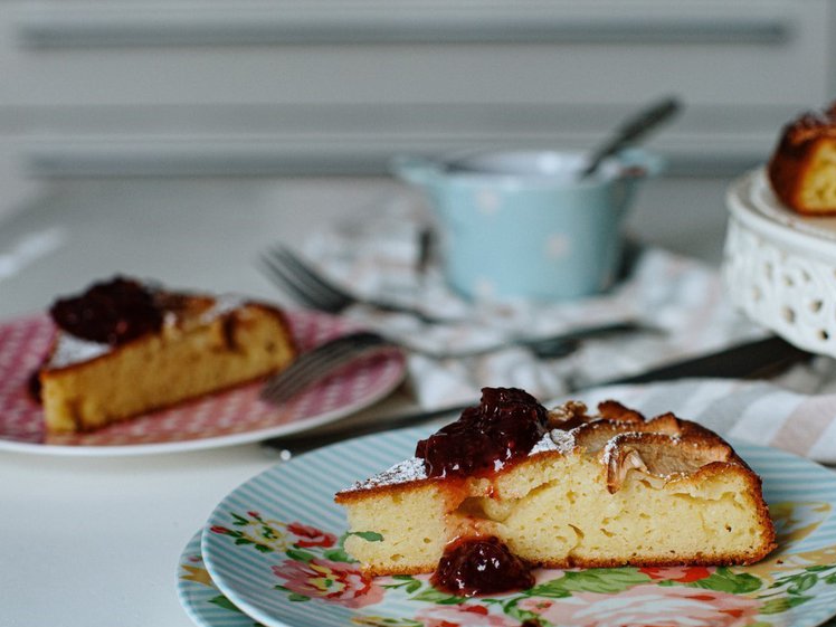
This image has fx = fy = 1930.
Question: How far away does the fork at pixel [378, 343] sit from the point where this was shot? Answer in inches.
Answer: about 30.4 inches

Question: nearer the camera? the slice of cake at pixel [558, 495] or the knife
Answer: the slice of cake

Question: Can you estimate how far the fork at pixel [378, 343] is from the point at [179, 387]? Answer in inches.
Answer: about 3.2 inches

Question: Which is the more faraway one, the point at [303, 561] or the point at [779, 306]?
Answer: the point at [779, 306]

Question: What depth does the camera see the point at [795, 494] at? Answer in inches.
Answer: about 24.1 inches

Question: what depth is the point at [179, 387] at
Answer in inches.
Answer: about 29.8 inches

